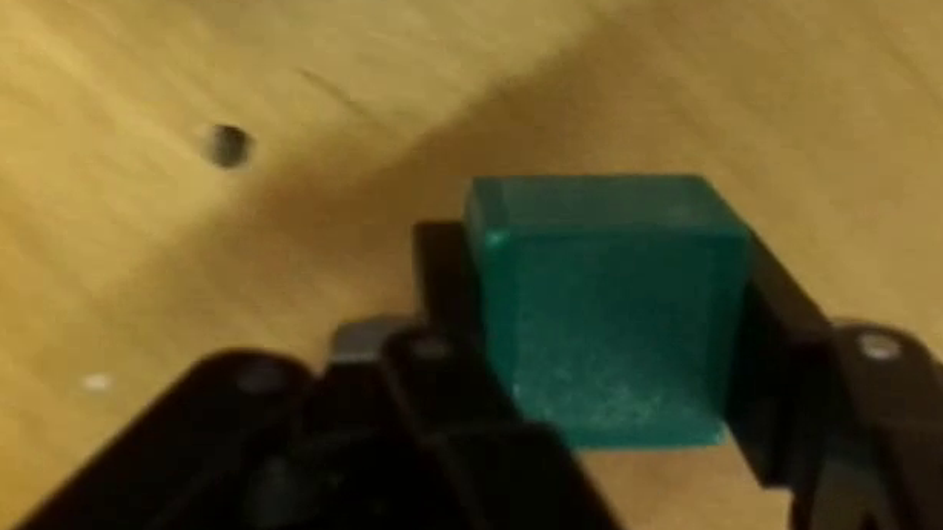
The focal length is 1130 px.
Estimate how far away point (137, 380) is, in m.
0.26
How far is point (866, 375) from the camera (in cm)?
12.2
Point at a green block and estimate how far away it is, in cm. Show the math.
Pixel: (618, 321)
Opposite edges: (608, 177), (613, 449)
Size in pixels = √((613 − 608)² + (449 − 177)²) = 272 px
Physical size ≈ 3.9 cm
Distance from the camera = focal length × physical size / size in pixels = 1130 × 3.9 / 272 = 16.2 cm
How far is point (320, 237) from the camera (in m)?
0.25
